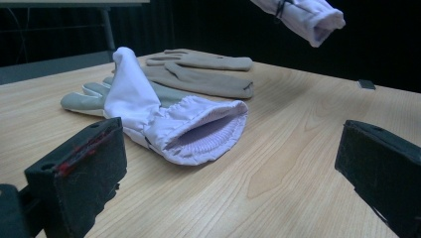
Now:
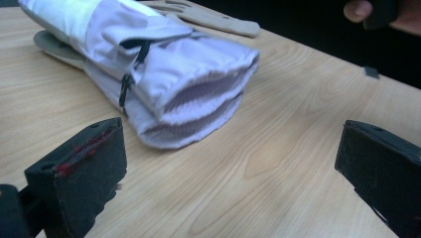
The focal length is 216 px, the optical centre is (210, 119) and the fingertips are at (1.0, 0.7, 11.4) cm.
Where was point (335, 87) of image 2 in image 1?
[331, 103]
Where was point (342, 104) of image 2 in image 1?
[340, 117]
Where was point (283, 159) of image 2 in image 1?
[285, 176]
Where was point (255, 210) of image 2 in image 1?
[261, 228]
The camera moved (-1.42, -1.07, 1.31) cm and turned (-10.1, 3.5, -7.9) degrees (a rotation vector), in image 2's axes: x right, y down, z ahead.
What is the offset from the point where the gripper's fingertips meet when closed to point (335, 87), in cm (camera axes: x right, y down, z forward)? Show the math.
Match in image 1: (331, 103)
Lens distortion: small
Without the rotation = (331, 103) rotated by (10.1, -3.5, 7.9) degrees = (320, 81)
Shift in x = 320 - 335 = -15 px
Pixels from centre = 320 - 210 = 110 px
Depth = (focal length * move right - pixels from centre * move ahead) / shift = (216 * (-1.42) - 110 * 1.31) / (-15) = (-306.72 - 144.1) / (-15) = -450.82 / (-15) = 30.1 cm
Right of the camera = (x - centre x) * depth / focal length = (335 - 210) * 30.1 / 216 = 17.4 cm
Down from the camera = (y - centre y) * depth / focal length = (87 - 119) * 30.1 / 216 = -4.5 cm
Offset = (right, down, depth) - fingertips = (17.4, -4.5, 30.1) - (1.0, 0.7, 11.4) = (16.4, -5.2, 18.7) cm
Is that point where the fingertips would close? no
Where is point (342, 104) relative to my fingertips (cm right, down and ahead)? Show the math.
Match in image 1: (340, 117)
Lens distortion: small
Without the rotation = (340, 117) rotated by (10.1, -3.5, 7.9) degrees = (325, 96)
Shift in x = 325 - 342 = -17 px
Pixels from centre = 325 - 210 = 115 px
Depth = (focal length * move right - pixels from centre * move ahead) / shift = (216 * (-1.42) - 115 * 1.31) / (-17) = (-306.72 - 150.65) / (-17) = -457.37 / (-17) = 26.9 cm
Right of the camera = (x - centre x) * depth / focal length = (342 - 210) * 26.9 / 216 = 16.4 cm
Down from the camera = (y - centre y) * depth / focal length = (104 - 119) * 26.9 / 216 = -1.9 cm
Offset = (right, down, depth) - fingertips = (16.4, -1.9, 26.9) - (1.0, 0.7, 11.4) = (15.4, -2.6, 15.5) cm
Is that point where the fingertips would close? no
